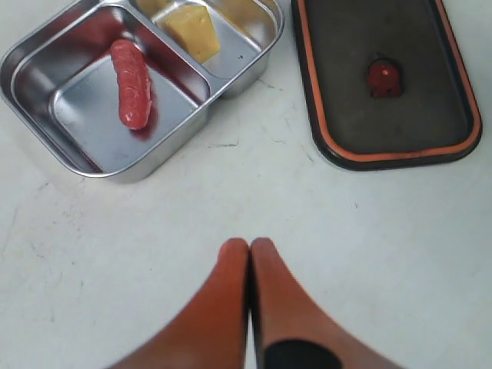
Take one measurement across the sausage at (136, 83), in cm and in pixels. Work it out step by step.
True size ≈ 2.8 cm
Opposite edges: (118, 86), (150, 81)
Apparent size = √((150 − 118)² + (86 − 81)²) = 32 px
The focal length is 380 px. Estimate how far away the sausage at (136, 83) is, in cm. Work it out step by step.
Depth = focal length × true size ÷ apparent size = 380 × 2.8 ÷ 32 = 33.2 cm
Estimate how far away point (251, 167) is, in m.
0.34
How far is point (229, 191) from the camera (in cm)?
33.3
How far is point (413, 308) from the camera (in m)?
0.30
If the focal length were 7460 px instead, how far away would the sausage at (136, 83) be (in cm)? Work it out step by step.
Depth = focal length × true size ÷ apparent size = 7460 × 2.8 ÷ 32 = 652.8 cm
